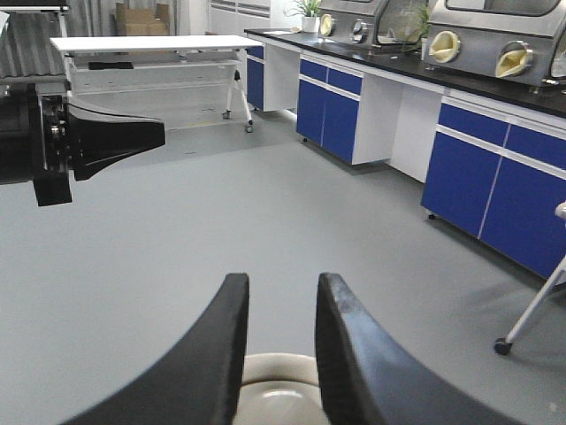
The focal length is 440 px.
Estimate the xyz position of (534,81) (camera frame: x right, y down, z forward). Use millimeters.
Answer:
(1080, -496, 1879)

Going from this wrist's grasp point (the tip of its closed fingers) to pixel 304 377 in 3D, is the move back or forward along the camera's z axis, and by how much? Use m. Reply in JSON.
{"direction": "forward", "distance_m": 0.059}

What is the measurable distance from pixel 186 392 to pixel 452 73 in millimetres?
2418

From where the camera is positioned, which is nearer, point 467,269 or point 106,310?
point 106,310

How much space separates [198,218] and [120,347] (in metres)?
0.924

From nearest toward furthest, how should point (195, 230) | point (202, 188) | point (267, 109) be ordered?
point (195, 230)
point (202, 188)
point (267, 109)

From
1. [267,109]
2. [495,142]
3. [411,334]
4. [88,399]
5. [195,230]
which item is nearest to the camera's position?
[88,399]

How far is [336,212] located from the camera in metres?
2.436

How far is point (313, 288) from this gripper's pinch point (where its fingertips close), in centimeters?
173.0

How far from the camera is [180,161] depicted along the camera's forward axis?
3.032 metres

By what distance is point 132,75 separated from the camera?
3201 millimetres

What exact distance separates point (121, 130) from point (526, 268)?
2.114 m

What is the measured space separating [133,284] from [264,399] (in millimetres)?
1748

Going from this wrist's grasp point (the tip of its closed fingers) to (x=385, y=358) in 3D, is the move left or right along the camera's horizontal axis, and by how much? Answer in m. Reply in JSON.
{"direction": "right", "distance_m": 0.019}

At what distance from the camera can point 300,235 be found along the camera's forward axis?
2195mm

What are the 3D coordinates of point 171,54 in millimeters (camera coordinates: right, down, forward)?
(-836, -1086, 3317)

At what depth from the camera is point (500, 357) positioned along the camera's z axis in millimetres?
1512

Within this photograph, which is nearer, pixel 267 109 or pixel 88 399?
pixel 88 399

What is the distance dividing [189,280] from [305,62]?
1968mm

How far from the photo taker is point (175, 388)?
0.067 m

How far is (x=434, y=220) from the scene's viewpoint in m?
2.397

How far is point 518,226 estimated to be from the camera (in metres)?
1.882

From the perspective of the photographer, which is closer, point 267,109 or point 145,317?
point 145,317

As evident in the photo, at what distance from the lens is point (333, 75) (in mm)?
2882

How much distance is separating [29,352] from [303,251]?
1147 mm

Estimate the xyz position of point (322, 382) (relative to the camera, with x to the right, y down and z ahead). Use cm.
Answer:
(1.0, 4.7, 11.1)

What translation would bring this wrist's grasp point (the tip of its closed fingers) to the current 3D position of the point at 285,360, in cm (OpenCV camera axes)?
(0.1, 3.8, 6.2)
